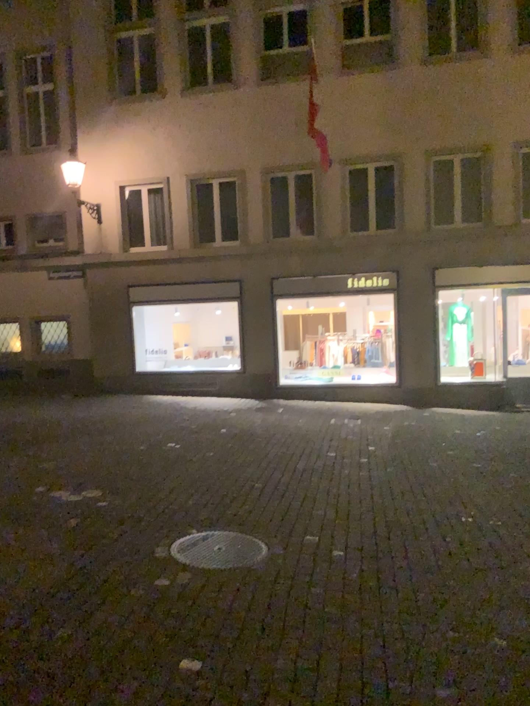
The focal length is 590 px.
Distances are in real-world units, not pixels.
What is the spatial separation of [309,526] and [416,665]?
1917mm

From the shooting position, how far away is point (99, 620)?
11.0 feet

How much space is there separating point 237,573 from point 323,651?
104 cm

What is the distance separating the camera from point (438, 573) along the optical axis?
13.6ft

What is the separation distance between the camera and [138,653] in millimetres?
3055

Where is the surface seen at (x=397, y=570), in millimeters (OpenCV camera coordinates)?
(947, 1599, 4184)

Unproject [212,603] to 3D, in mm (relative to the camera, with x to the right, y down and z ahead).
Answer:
(-314, 1588, 3623)

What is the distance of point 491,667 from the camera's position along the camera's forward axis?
3.00 meters

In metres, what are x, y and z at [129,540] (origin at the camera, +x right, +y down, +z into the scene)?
(-1.00, 1.46, 4.42)

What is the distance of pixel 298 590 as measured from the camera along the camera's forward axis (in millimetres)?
3844

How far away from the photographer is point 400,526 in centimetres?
499

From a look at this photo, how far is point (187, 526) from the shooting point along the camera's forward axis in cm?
473

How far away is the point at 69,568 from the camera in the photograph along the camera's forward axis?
393cm

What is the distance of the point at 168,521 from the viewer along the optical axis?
15.7 ft
